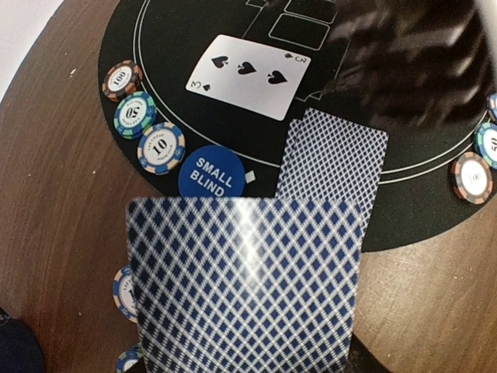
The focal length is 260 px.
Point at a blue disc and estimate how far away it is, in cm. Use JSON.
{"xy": [213, 172], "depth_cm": 17.8}
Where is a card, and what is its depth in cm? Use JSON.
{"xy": [245, 74], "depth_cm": 19.1}
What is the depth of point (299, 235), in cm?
6.3
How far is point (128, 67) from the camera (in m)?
0.199
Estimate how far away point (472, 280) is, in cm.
14.5
